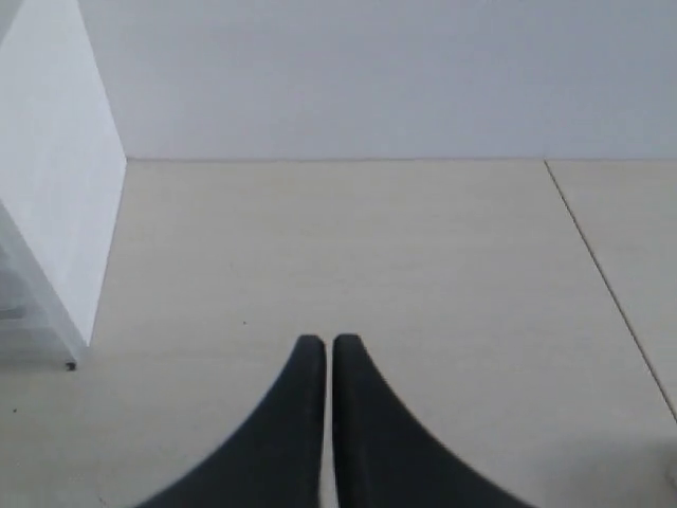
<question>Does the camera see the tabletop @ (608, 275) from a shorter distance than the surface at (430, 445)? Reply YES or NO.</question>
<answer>NO</answer>
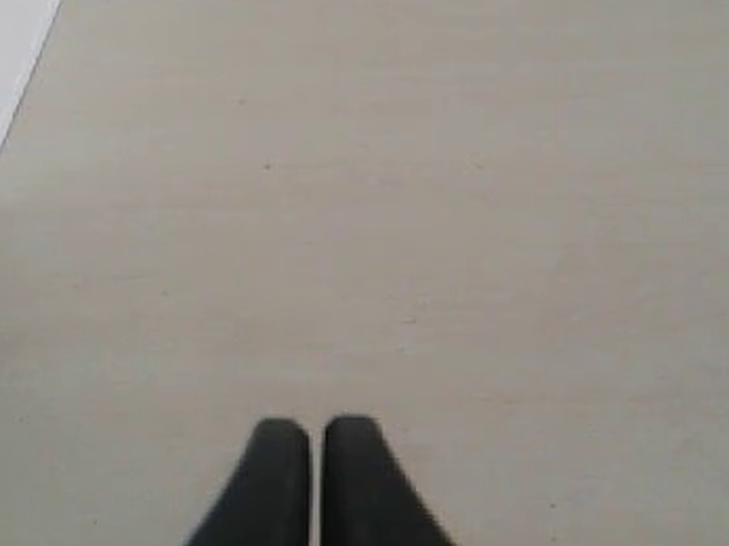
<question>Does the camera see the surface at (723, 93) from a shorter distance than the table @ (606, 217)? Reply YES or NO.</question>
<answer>NO</answer>
